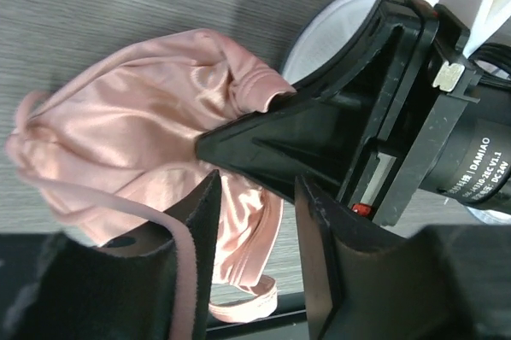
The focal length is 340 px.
Pulling the bag @ (116, 134) toward the side edge of the photo it's farthest from: right or left?
Answer:
right
To fix the centring error on the bag @ (116, 134), should the camera be rotated left or right?
Answer:
left
